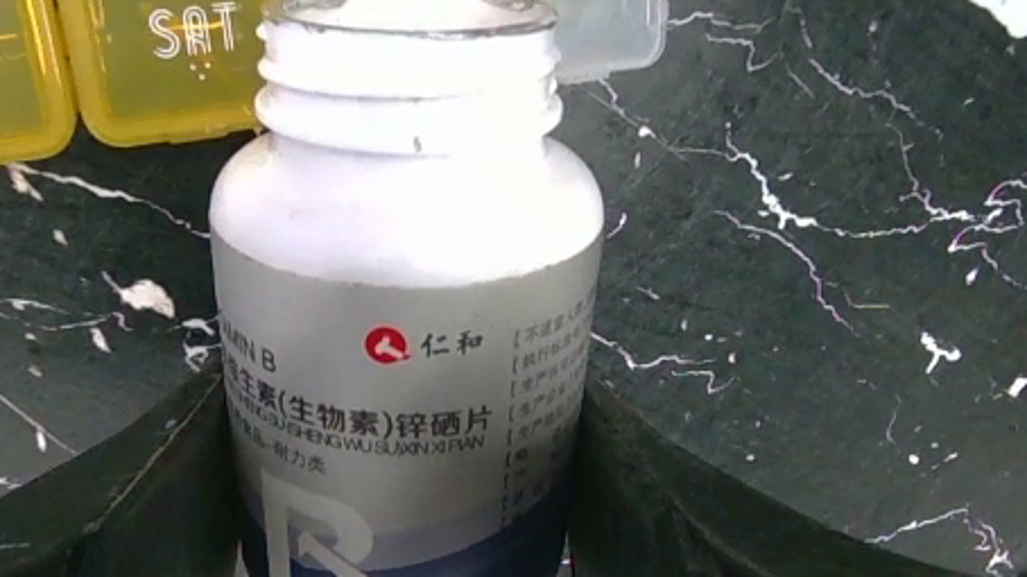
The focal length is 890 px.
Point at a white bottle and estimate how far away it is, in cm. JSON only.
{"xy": [410, 234], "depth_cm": 9.6}
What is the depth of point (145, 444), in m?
0.106
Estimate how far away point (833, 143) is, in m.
0.182
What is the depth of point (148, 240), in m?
0.147
